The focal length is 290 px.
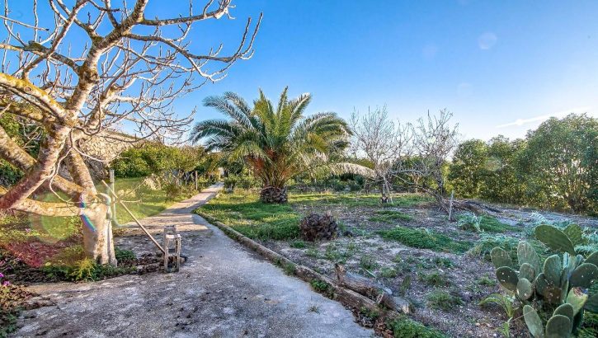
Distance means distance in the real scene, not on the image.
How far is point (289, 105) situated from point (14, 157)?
10.3 metres

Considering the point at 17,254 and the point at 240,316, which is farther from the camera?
the point at 17,254

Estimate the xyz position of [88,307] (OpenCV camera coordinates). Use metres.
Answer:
(-2.54, 1.67, 3.46)

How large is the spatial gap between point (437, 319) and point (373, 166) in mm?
11247

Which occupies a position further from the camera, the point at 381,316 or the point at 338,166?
the point at 338,166

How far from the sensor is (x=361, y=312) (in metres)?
3.31

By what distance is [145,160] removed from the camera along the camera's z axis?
16078 mm

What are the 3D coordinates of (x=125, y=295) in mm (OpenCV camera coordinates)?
(-2293, 1676, 3793)

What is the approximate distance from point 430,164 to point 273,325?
12468 millimetres

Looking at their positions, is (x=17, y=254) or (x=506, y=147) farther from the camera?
(x=506, y=147)

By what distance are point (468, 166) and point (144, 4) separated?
19134 millimetres

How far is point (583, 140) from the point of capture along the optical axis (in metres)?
11.9

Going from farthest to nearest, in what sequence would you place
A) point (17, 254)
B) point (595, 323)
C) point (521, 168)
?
point (521, 168) → point (17, 254) → point (595, 323)

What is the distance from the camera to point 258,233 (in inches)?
276

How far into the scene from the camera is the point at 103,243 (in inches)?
185

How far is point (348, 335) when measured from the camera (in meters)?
2.87

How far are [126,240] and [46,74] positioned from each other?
4340 millimetres

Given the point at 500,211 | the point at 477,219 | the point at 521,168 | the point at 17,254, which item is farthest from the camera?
the point at 521,168

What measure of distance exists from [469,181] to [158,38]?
19.0 metres

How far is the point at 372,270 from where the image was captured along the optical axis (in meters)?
4.56

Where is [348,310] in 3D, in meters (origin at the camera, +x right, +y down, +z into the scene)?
(0.59, 1.68, 3.40)

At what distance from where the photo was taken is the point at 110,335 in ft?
9.35

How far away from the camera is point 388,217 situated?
368 inches
